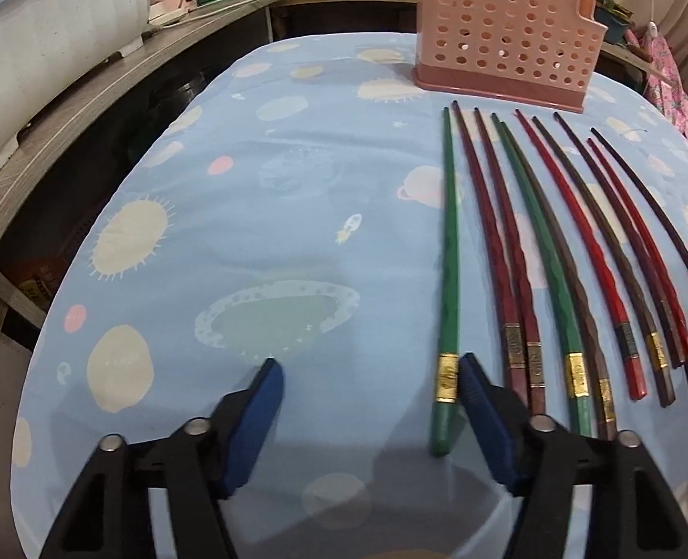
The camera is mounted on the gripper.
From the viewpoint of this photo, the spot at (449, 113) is 22 cm away.
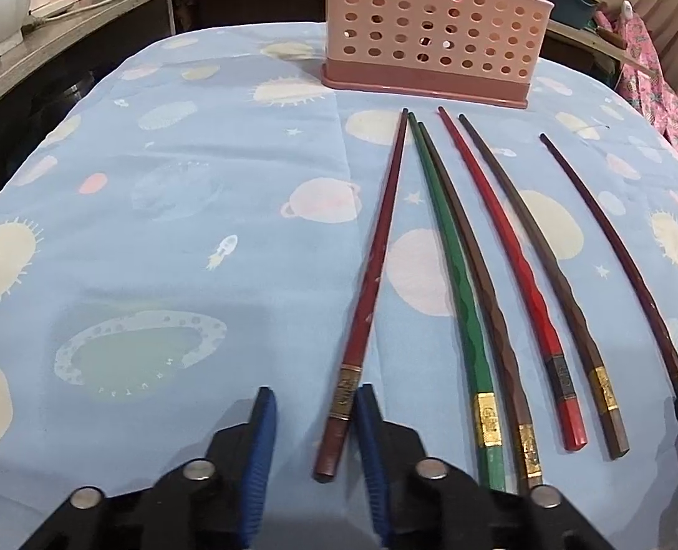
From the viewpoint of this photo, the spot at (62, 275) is 15 cm away.
